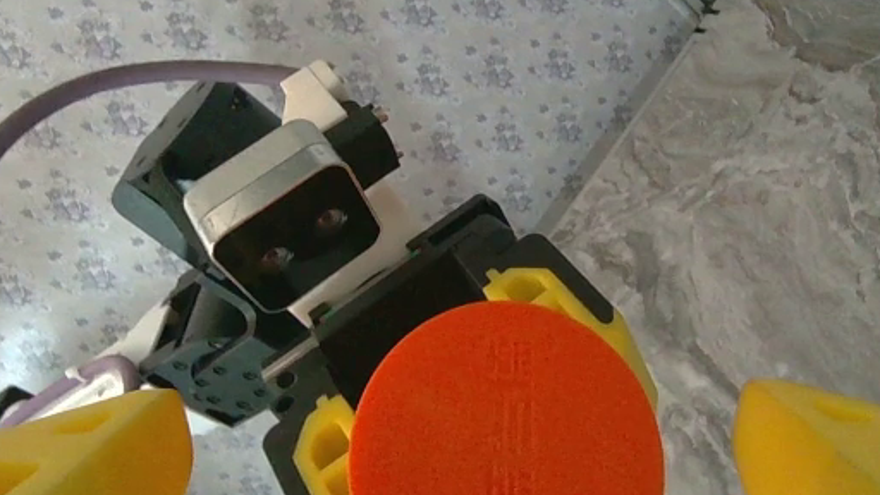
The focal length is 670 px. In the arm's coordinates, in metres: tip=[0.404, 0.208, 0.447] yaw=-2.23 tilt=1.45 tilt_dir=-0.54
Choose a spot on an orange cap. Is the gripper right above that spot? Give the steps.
Orange cap: pixel (507, 446)
Where the gripper would land: (461, 418)
Offset right in the picture ≈ 0.010 m
Offset up in the picture ≈ -0.010 m
Picture right, in the arm's axes = (cos(yaw), sin(yaw)) = (cos(-2.23), sin(-2.23)) = (-0.612, -0.790)
Picture up, in the arm's axes = (-sin(yaw), cos(yaw)) = (0.790, -0.612)
Move = offset right * picture right + offset up * picture up = 0.010 * (-0.612, -0.790) + (-0.010) * (0.790, -0.612) = (-0.014, -0.002) m
Target = tip + move = (0.404, 0.208) + (-0.014, -0.002) = (0.390, 0.206) m
Distance to move = sqrt((-0.014)^2 + (-0.002)^2) = 0.014 m
Lined up (within 0.02 m)? 0.014 < 0.02, so yes
